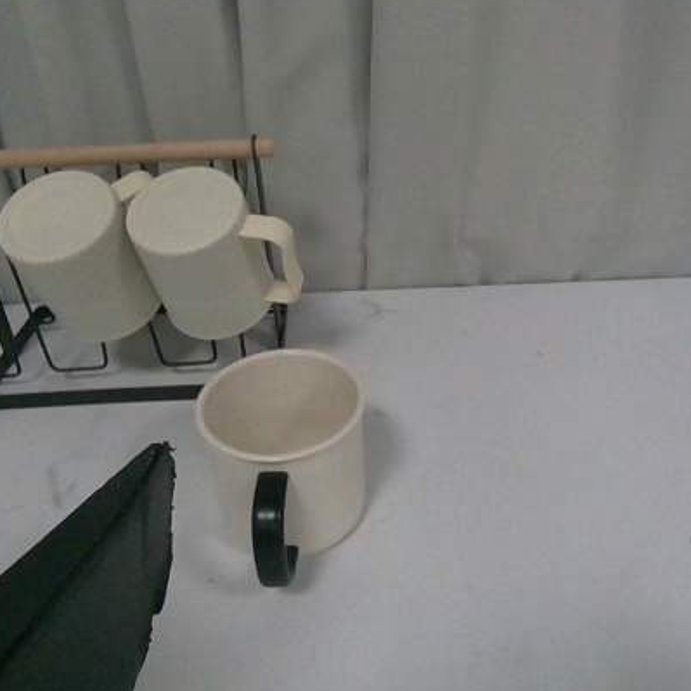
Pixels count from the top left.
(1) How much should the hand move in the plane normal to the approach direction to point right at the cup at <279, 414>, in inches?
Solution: 2.7 inches to the left, then 8.8 inches down
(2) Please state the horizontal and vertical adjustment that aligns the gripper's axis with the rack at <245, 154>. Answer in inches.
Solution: 3.8 inches to the left, then 3.4 inches down
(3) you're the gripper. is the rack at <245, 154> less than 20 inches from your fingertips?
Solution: Yes
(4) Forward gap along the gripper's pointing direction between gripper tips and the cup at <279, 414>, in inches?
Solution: 10.7 inches
